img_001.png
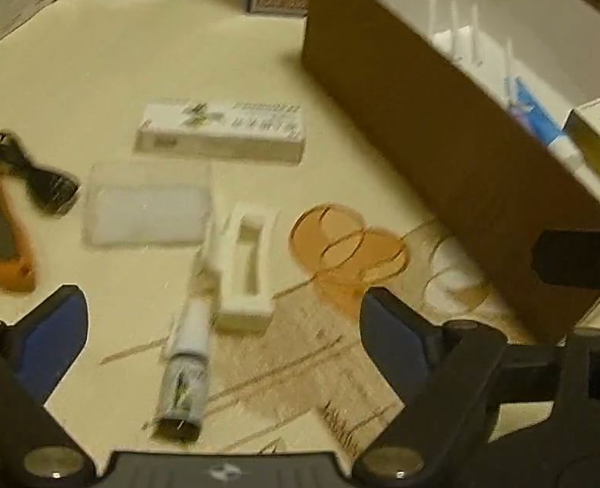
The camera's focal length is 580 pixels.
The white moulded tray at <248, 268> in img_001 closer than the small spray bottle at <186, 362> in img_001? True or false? False.
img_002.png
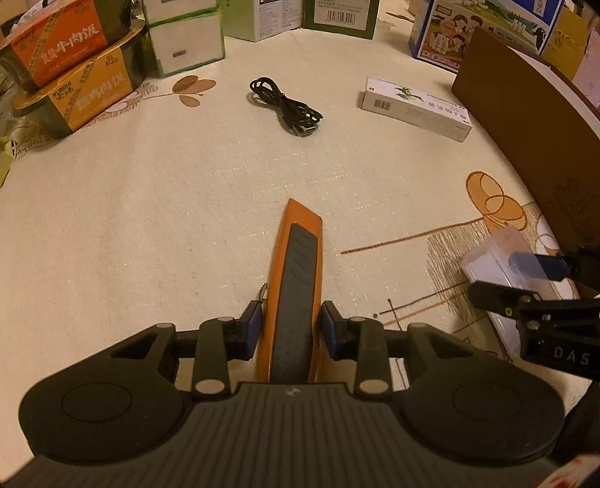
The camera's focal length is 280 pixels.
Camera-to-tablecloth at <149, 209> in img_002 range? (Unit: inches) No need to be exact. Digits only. 8
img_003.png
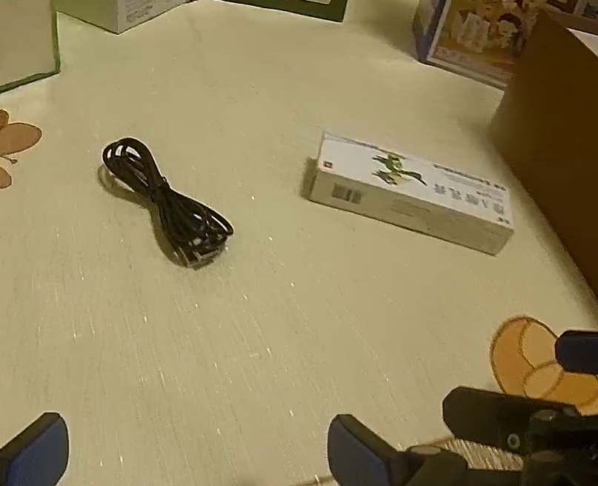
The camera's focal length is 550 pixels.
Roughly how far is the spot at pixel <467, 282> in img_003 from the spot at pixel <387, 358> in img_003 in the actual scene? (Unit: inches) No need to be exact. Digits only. 3
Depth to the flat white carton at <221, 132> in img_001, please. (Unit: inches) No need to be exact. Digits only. 17
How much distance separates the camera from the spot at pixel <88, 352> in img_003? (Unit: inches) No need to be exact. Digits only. 9
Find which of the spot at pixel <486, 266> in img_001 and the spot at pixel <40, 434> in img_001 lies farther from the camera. spot at pixel <486, 266> in img_001
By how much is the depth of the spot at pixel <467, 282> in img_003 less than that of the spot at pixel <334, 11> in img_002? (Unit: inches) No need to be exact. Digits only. 2
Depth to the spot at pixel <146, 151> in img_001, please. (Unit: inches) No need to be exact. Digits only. 17
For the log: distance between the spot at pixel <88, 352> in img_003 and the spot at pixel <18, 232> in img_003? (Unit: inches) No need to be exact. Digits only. 3
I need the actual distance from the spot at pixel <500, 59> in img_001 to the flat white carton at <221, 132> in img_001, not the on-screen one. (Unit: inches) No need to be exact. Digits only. 13
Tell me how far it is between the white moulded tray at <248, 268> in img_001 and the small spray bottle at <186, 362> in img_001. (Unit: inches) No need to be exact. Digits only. 3
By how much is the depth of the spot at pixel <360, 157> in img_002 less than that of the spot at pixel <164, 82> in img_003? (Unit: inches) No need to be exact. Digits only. 6
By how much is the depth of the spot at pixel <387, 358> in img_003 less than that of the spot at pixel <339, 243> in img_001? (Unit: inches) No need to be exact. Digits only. 5
